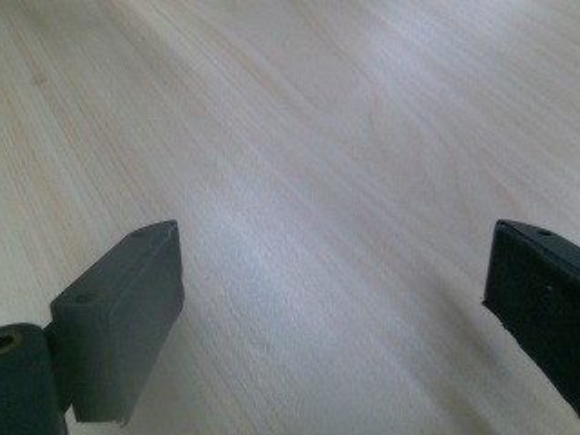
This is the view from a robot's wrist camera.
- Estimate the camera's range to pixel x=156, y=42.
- 17.3 centimeters
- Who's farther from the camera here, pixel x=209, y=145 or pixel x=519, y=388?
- pixel x=209, y=145
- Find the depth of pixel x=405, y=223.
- 12.9 centimeters
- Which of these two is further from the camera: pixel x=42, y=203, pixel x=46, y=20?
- pixel x=46, y=20
